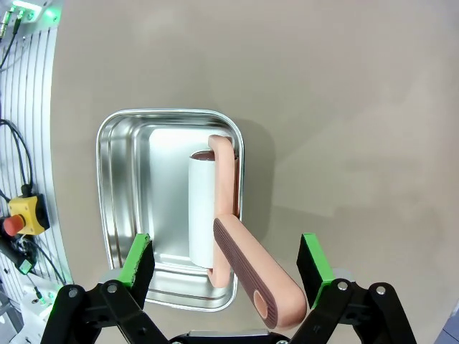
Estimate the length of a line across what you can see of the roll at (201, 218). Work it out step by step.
True size ≈ 10.0 cm
Opposite edges: (201, 151), (201, 266)
Apparent size = 266 − 151 = 115 px
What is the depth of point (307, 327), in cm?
7.4
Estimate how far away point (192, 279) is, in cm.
26.9
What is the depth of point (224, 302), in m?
0.224
